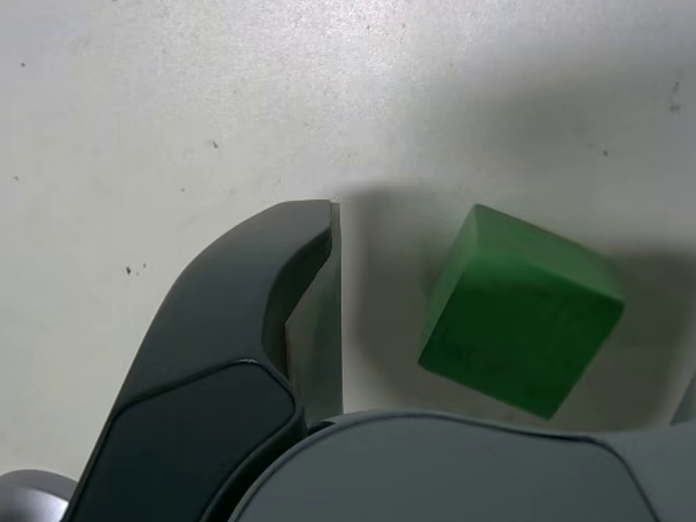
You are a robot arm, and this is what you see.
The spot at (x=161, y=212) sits 0.187 m from the camera.
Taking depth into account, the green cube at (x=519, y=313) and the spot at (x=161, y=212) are 0.129 m apart.
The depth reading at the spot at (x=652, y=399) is 0.171 m.
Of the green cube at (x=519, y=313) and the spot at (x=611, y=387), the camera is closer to the green cube at (x=519, y=313).
